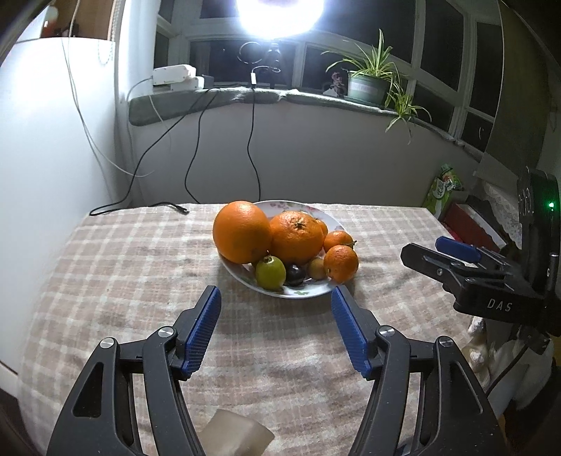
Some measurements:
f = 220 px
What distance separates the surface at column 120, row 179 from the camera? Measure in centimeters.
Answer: 51.0 cm.
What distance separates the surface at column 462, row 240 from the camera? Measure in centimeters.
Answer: 66.9 cm.
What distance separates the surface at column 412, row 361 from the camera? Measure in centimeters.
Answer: 5.7 cm.
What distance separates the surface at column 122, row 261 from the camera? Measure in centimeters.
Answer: 25.3 cm.
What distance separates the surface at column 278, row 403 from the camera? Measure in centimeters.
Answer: 15.0 cm.
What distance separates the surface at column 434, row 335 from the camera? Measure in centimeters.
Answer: 20.3 cm.
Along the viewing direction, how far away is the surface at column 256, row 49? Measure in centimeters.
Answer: 93.9 cm.
